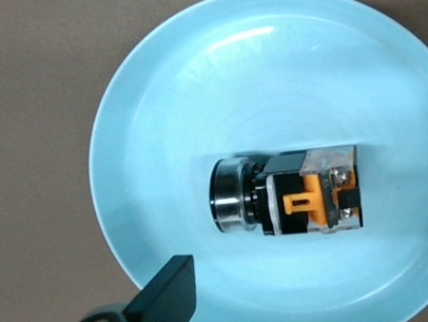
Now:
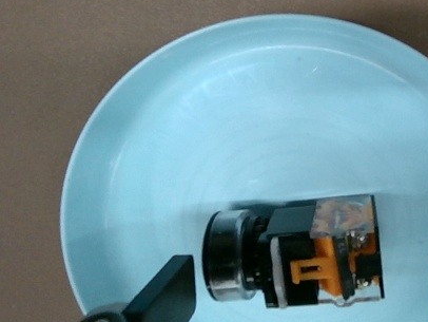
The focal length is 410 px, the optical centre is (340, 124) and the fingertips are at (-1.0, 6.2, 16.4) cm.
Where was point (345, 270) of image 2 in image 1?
[329, 203]
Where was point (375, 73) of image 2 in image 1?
[358, 39]
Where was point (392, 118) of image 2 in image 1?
[372, 79]
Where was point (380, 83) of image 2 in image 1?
[362, 49]
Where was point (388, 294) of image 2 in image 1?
[366, 223]
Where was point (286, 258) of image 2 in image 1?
[280, 193]
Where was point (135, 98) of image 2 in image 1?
[149, 63]
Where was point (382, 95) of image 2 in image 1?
[364, 59]
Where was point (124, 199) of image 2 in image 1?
[142, 152]
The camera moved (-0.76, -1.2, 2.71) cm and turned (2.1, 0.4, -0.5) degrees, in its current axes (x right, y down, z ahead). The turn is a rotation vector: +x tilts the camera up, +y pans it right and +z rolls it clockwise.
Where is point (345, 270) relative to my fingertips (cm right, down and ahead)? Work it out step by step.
In image 1: (329, 203)
Lens distortion: small
Without the rotation = (329, 203) rotated by (-2.1, -0.4, 0.5) degrees = (325, 219)
Shift in y = 219 - 270 = -51 px
Pixels from centre = 219 - 124 = 95 px
Depth = (focal length × move down - pixels from centre × move ahead) / shift = (410 × (-1.2) - 95 × 2.71) / (-51) = (-492 - 257.45) / (-51) = -749.45 / (-51) = 14.7 cm
Right of the camera = (x - centre x) × depth / focal length = (345 - 340) × 14.7 / 410 = 0.2 cm
Down from the camera = (y - centre y) × depth / focal length = (270 - 124) × 14.7 / 410 = 5.2 cm
Offset = (right, down, depth) - fingertips = (0.2, 5.2, 14.7) - (-1.0, 6.2, 16.4) = (1.2, -1.0, -1.7) cm
Between the fingers? maybe
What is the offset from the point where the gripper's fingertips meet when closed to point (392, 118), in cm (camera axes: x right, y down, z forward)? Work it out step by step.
In image 1: (372, 79)
Lens distortion: small
Without the rotation = (372, 79) rotated by (-2.1, -0.4, 0.5) degrees = (369, 94)
Shift in y = 94 - 118 = -24 px
Pixels from centre = 94 - 124 = -30 px
Depth = (focal length × move down - pixels from centre × move ahead) / shift = (410 × (-1.2) - (-30) × 2.71) / (-24) = (-492 - (-81.3)) / (-24) = -410.7 / (-24) = 17.1 cm
Right of the camera = (x - centre x) × depth / focal length = (392 - 340) × 17.1 / 410 = 2.2 cm
Down from the camera = (y - centre y) × depth / focal length = (118 - 124) × 17.1 / 410 = -0.3 cm
Offset = (right, down, depth) - fingertips = (2.2, -0.3, 17.1) - (-1.0, 6.2, 16.4) = (3.2, -6.5, 0.7) cm
Between the fingers? no
